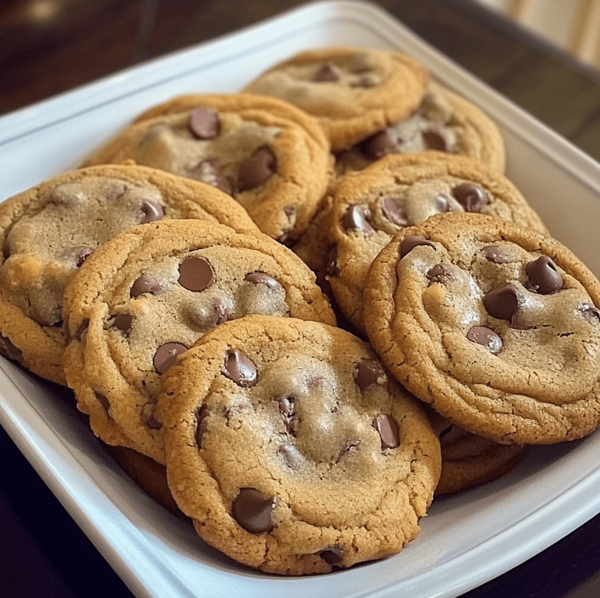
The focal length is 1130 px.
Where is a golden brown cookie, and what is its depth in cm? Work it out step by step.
Position in the image: (294, 446)
Endpoints: (169, 370), (417, 522)
Size in pixels = √((417 - 169)² + (522 - 370)²) = 291 px
True size ≈ 8.2 cm
Depth = focal length · true size / size in pixels = 1130 · 8.2 / 291 = 31.8 cm
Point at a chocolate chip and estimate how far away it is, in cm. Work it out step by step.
Position in the image: (256, 169)
Endpoints: (238, 190), (272, 150)
Size in pixels = √((272 - 238)² + (190 - 150)²) = 52 px
True size ≈ 1.8 cm
Depth = focal length · true size / size in pixels = 1130 · 1.8 / 52 = 39.1 cm
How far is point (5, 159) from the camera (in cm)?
40.8
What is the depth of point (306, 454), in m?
0.320
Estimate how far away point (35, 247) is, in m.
0.362
